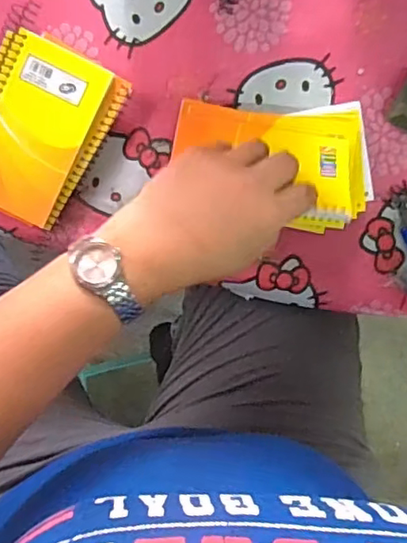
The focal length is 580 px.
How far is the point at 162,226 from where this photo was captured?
34.5cm

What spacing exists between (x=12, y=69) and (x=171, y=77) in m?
0.126

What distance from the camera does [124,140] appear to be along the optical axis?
0.480 meters

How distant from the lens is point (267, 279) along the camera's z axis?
490mm

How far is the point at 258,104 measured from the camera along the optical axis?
0.493 m

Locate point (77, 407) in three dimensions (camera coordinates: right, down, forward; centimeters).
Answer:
(-14.3, 15.4, 62.1)

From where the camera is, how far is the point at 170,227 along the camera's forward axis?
1.130 ft

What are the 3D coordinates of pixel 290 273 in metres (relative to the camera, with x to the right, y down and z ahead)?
(0.070, 0.004, 0.491)

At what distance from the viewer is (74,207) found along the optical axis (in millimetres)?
474

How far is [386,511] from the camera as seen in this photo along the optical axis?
292 mm

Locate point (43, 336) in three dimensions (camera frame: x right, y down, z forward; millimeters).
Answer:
(-95, 39, 326)

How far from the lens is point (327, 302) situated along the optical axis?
1.624 ft

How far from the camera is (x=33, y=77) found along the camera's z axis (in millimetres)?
455
